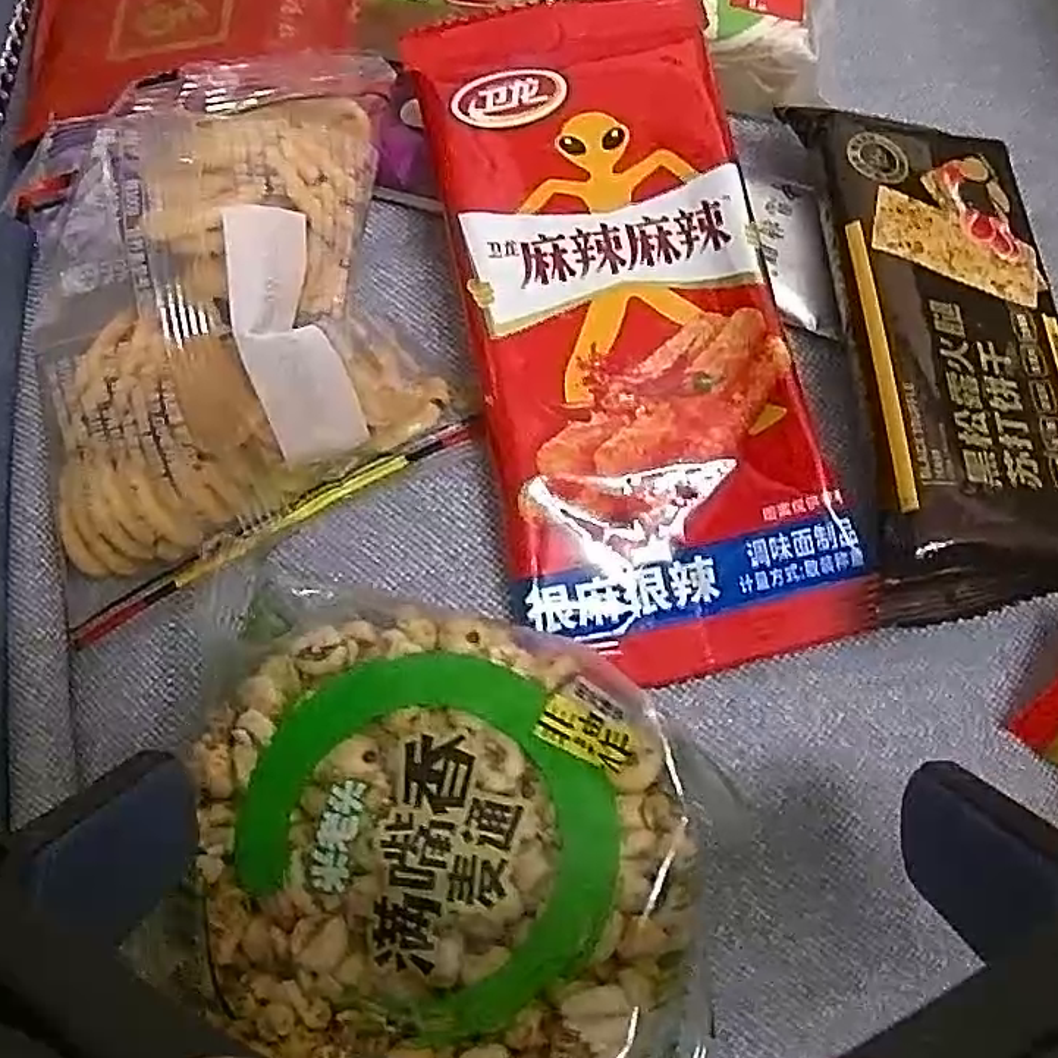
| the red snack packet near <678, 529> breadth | 2 inches |
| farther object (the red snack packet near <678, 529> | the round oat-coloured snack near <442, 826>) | The red snack packet |
